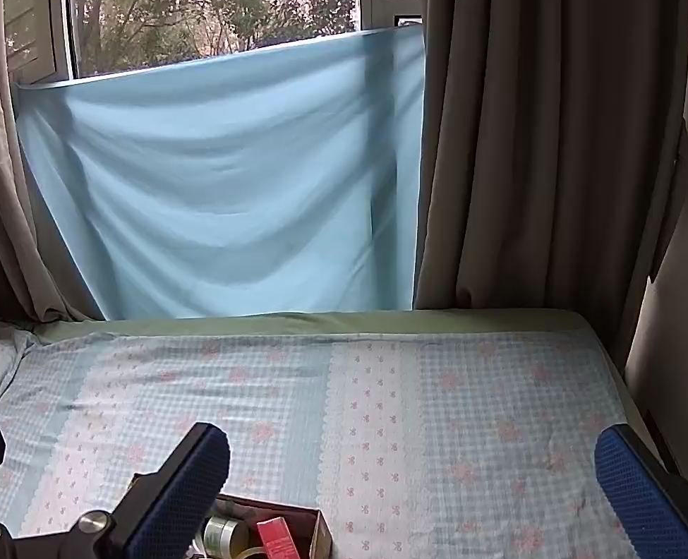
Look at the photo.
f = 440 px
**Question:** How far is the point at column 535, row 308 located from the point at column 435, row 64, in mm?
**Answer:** 613mm

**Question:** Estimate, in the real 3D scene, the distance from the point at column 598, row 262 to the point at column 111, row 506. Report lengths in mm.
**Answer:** 1171mm

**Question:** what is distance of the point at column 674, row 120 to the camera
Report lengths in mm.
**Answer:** 634mm

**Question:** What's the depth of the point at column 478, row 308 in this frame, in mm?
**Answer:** 996mm

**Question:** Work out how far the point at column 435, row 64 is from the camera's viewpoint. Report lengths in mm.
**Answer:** 750mm

